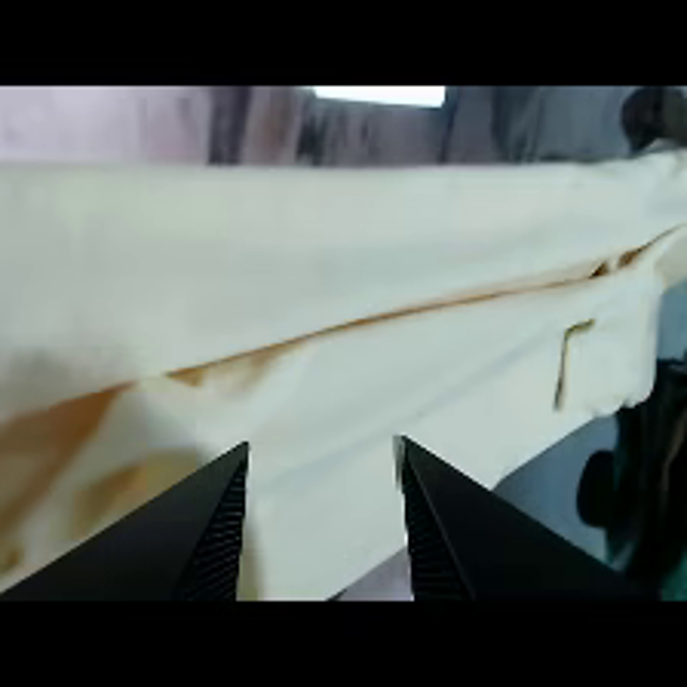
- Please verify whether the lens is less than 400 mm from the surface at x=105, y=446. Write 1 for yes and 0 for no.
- 1
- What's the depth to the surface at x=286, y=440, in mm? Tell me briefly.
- It's roughly 317 mm from the lens.
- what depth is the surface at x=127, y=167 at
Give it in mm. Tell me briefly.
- Roughly 236 mm from the viewpoint.
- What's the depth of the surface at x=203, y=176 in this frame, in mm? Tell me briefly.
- Estimated at 254 mm.
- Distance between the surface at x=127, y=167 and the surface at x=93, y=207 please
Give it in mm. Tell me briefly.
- approx 21 mm
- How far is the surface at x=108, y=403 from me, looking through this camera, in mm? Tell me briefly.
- The depth is 245 mm.
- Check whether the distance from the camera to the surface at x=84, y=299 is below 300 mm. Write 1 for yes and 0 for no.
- 1
